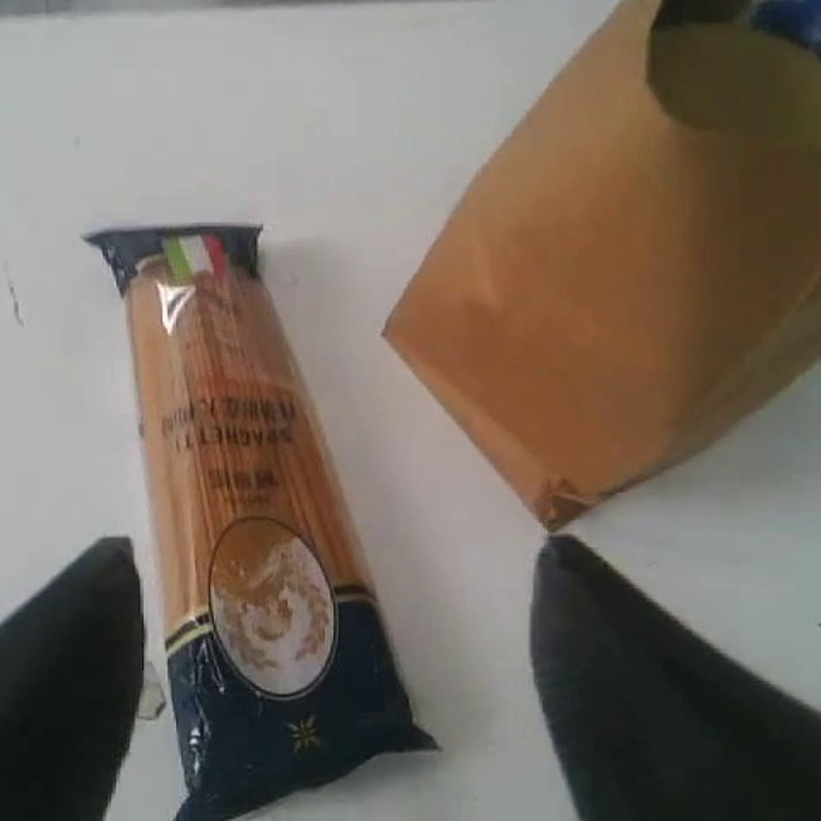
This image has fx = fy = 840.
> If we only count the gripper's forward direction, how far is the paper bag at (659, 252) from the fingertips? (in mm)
130 millimeters ahead.
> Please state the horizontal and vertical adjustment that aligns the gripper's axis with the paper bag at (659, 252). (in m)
You'd move 0.089 meters to the right and 0.020 meters up.
